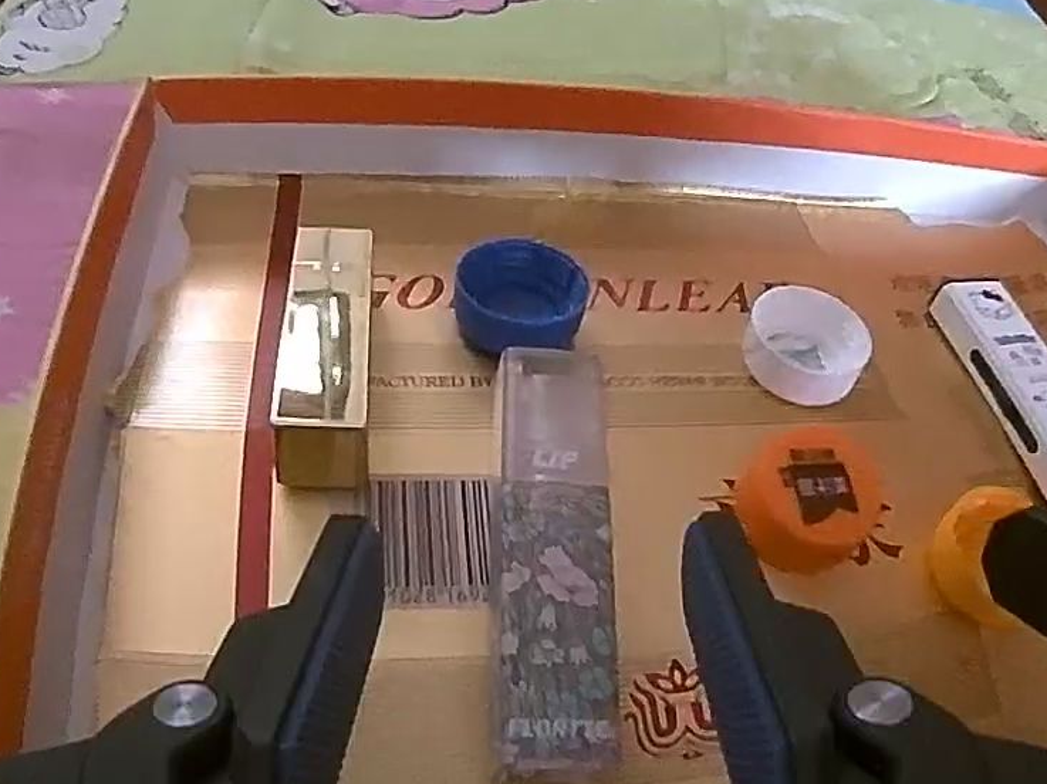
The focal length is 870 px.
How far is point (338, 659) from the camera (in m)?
0.092
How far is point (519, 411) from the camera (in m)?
0.161
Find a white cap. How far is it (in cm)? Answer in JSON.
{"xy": [809, 347], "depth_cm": 19.7}
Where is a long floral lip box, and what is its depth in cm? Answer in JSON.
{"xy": [553, 580], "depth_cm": 14.0}
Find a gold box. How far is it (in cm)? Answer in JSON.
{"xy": [324, 364], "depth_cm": 16.2}
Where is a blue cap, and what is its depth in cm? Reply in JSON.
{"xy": [517, 294], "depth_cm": 20.0}
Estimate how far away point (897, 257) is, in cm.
24.6
